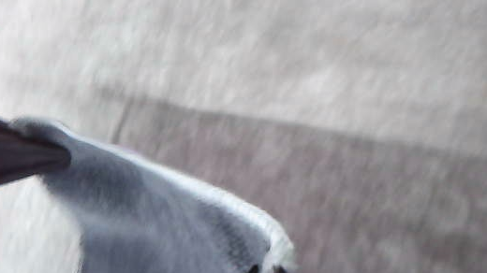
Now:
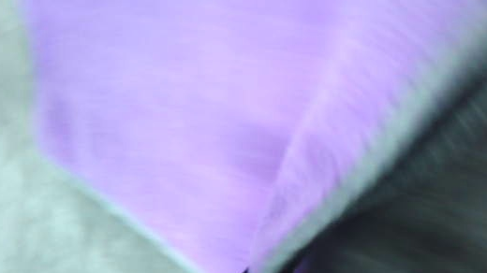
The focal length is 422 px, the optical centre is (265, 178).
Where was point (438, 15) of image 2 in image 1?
out of view
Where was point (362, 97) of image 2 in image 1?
out of view
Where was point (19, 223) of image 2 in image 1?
out of view
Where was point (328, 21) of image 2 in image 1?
out of view
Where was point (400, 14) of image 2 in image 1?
out of view
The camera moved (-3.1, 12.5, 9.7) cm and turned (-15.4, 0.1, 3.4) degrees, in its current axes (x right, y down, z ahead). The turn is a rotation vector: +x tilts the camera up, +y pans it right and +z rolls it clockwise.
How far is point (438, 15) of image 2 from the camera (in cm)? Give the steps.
Same point in image 1: out of view, so can't triangulate
Depth ≈ 9.6 cm
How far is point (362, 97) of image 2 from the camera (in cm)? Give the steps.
Same point in image 1: out of view, so can't triangulate
Depth ≈ 10.9 cm
